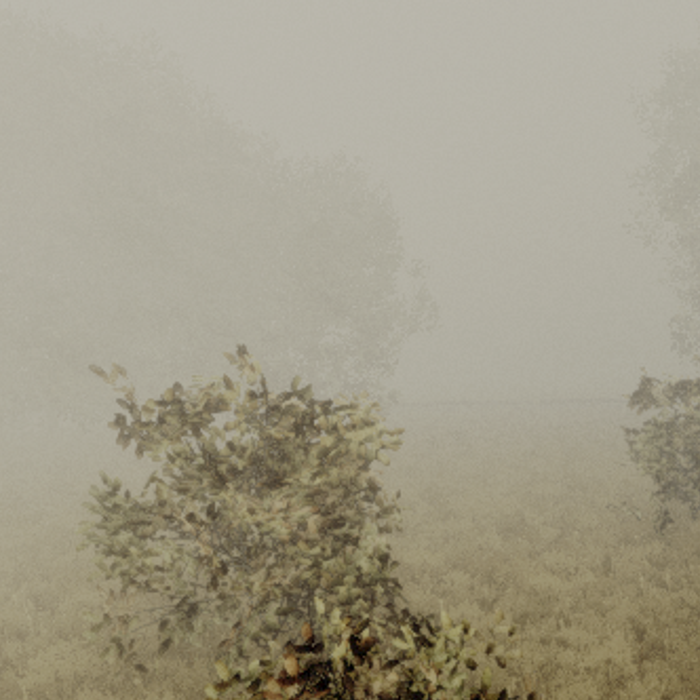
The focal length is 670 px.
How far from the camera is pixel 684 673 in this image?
6.23m

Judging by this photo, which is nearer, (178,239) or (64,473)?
(64,473)

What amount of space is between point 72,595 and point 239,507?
5202 mm

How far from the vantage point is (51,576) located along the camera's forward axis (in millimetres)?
11531

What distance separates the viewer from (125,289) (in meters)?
33.3

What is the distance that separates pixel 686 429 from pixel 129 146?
22.8 metres

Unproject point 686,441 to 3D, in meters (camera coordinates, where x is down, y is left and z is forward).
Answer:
(1.75, -6.46, 11.94)

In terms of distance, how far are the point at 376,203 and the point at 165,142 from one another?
8.76 m

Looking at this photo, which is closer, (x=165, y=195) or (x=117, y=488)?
(x=117, y=488)

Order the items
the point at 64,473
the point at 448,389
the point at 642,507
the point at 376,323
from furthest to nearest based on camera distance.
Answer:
the point at 448,389, the point at 376,323, the point at 64,473, the point at 642,507

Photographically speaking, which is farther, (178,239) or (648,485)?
(178,239)

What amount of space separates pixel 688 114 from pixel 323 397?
60.9 feet

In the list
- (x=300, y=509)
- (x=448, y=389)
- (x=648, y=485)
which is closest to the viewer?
(x=300, y=509)

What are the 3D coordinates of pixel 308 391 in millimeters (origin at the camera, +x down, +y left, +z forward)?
(441, 358, 6845)

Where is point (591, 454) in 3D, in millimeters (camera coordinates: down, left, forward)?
(3486, -8052, 21205)

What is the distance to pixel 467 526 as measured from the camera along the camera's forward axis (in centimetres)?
1309

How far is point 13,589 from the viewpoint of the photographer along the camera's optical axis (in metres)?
11.7

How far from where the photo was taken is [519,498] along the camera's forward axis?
47.5ft

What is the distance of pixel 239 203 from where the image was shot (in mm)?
29557

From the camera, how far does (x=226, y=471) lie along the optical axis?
23.1 ft

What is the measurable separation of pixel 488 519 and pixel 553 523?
1.62 m

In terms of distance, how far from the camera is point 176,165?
1233 inches
